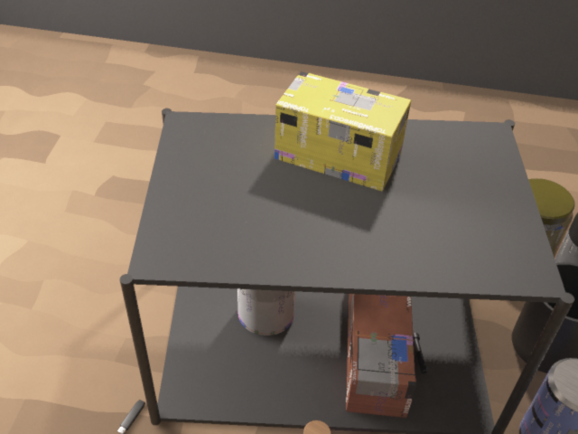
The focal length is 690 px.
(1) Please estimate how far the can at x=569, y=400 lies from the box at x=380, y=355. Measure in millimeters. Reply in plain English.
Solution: roughly 199 mm
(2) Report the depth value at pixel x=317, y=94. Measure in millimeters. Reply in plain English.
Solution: Maybe 714 mm.
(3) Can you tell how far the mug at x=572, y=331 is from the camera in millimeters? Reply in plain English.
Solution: 819 mm or so.
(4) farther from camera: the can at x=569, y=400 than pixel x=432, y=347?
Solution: nope
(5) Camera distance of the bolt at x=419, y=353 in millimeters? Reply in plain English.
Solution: 877 mm.
